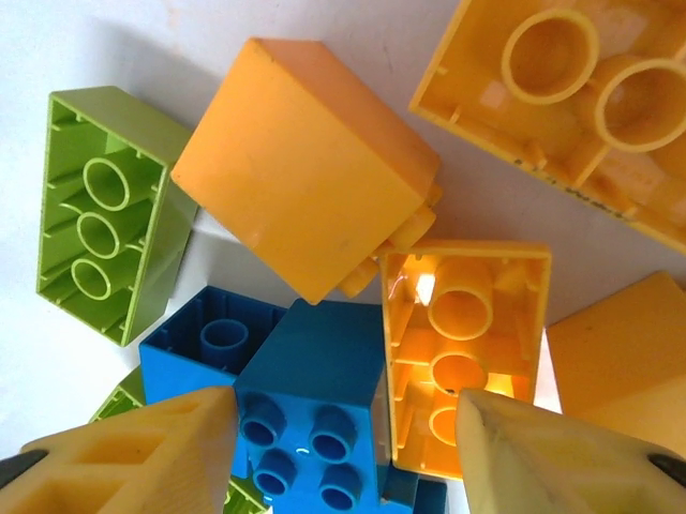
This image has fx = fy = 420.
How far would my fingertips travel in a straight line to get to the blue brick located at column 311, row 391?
About 10 mm

